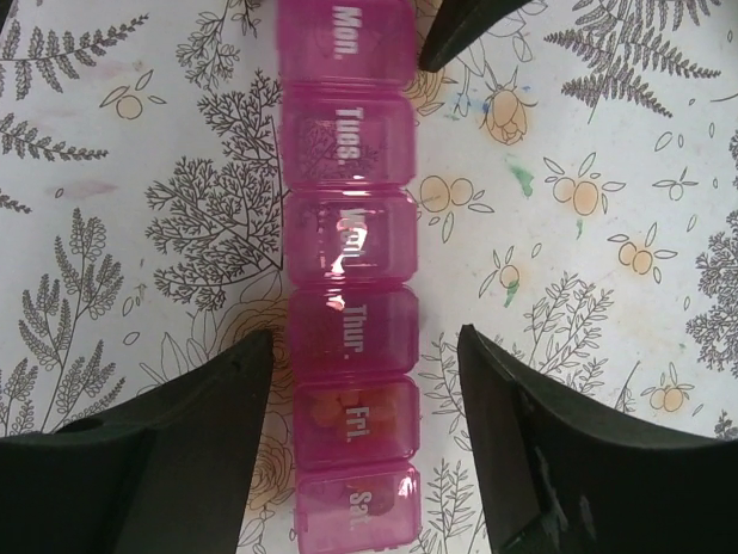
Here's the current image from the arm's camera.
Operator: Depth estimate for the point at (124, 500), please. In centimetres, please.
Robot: 6.1 cm.
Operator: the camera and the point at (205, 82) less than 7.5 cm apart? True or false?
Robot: False.
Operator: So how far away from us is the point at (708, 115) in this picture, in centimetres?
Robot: 18.7 cm.
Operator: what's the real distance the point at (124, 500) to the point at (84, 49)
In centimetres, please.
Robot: 13.6 cm.
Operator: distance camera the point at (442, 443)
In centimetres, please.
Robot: 17.4 cm.
